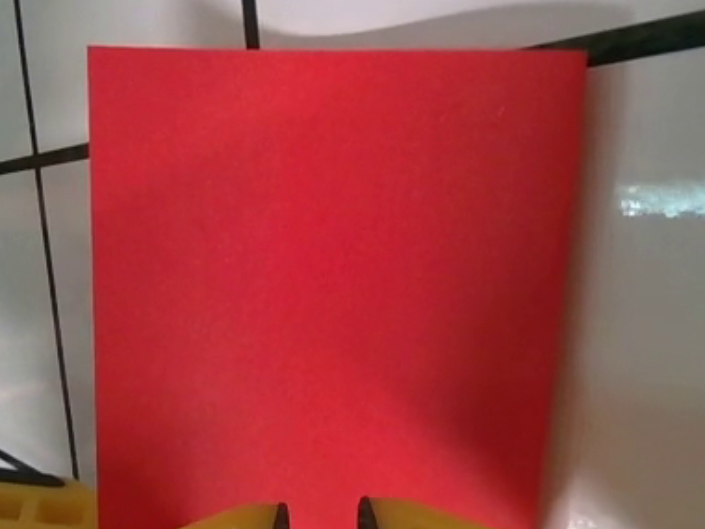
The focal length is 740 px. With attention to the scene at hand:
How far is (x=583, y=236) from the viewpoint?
94mm

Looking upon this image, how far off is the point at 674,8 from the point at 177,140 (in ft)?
0.256

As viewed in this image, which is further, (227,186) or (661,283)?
(227,186)

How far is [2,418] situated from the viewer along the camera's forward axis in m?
0.249

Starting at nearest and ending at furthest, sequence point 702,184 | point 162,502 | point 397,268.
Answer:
point 702,184, point 397,268, point 162,502

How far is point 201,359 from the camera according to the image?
13.1cm

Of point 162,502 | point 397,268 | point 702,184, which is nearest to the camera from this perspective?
point 702,184

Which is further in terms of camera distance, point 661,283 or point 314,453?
point 314,453

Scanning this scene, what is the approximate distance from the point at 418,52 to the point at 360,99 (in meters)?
0.011

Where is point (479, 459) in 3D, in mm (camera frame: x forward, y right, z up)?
(105, 18, -28)

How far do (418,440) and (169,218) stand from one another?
0.057 metres

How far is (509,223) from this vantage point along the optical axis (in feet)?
0.322

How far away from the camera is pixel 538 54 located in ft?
0.302

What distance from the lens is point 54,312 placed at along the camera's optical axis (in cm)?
20.6

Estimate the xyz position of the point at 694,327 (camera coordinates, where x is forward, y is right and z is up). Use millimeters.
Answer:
(86, 39, -7)

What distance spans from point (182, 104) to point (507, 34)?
0.182 ft

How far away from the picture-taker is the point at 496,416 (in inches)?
4.06

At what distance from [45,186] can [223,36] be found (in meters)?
0.090

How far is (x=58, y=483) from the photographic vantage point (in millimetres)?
164

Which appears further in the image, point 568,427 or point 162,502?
point 162,502

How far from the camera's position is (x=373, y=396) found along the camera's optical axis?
0.373 feet

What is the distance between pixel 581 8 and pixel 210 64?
0.194 feet

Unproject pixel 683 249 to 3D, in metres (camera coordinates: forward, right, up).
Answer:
(0.086, 0.038, 0.002)
